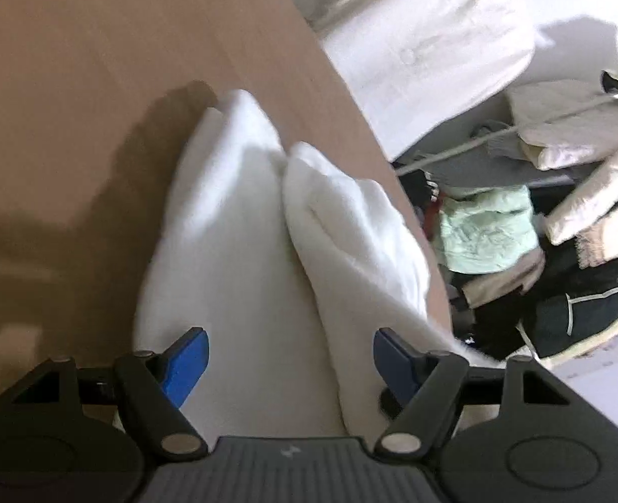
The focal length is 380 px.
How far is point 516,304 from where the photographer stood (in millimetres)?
1578

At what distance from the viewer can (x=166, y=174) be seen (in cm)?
20.2

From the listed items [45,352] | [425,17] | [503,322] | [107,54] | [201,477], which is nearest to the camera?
[201,477]

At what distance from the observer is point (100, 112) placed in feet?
0.555

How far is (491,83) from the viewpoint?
100.3 centimetres

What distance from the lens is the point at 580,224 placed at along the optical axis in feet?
3.461

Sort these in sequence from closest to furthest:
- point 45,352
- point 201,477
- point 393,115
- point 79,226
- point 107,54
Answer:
point 201,477, point 45,352, point 79,226, point 107,54, point 393,115

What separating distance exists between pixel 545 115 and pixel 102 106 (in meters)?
1.419

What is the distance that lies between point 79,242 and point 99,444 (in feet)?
0.375

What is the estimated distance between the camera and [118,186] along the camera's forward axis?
6.77 inches

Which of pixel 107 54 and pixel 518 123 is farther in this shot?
pixel 518 123

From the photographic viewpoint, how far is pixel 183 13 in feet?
0.882

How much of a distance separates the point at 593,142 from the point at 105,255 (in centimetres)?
137.4

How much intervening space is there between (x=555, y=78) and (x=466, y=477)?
1.619 metres

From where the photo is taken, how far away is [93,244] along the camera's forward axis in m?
0.151

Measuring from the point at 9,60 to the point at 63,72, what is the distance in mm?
34

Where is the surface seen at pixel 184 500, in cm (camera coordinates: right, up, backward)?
(-2.0, -4.0, -4.9)

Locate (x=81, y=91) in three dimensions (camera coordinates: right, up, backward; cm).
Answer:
(-11.8, 8.6, -16.0)

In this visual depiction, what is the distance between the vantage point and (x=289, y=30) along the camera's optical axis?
1.737ft

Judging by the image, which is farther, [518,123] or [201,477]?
[518,123]

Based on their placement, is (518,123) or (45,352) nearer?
(45,352)

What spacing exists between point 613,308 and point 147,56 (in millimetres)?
1989

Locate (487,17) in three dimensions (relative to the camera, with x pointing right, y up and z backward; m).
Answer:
(0.510, 0.661, -0.830)
